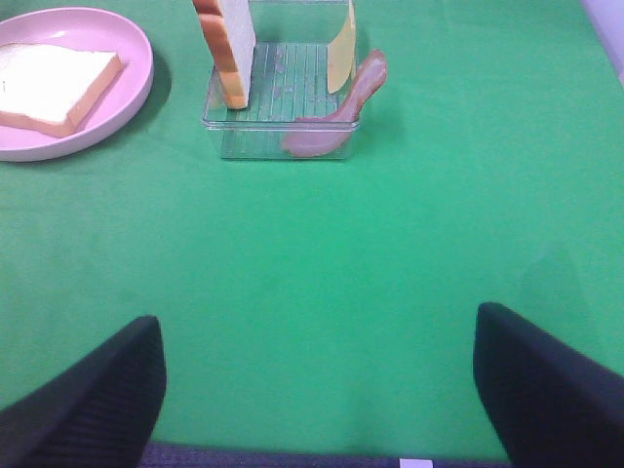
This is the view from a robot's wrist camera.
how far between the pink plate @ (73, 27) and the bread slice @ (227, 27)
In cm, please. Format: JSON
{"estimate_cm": 23}
